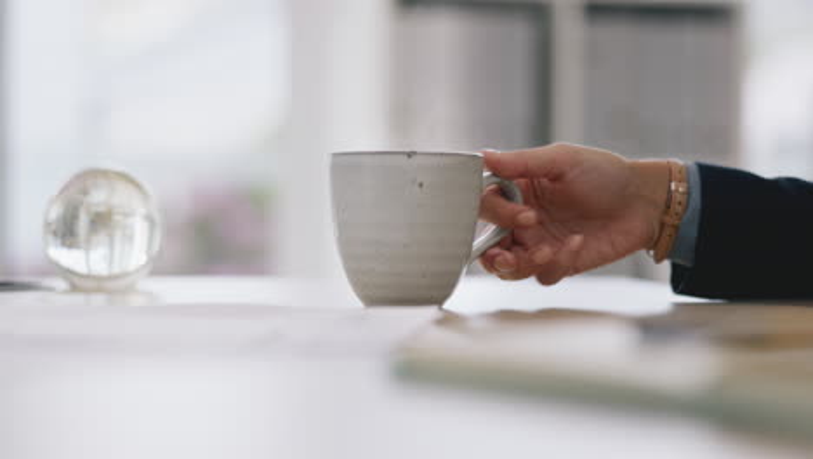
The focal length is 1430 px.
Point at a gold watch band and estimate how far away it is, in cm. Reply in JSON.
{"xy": [671, 211], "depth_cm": 98.8}
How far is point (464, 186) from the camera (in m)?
0.800
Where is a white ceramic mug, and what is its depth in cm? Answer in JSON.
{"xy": [410, 221], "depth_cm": 78.9}
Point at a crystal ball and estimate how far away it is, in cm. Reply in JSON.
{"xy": [103, 230], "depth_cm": 91.1}
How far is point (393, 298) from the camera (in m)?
0.804
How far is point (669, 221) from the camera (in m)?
0.988
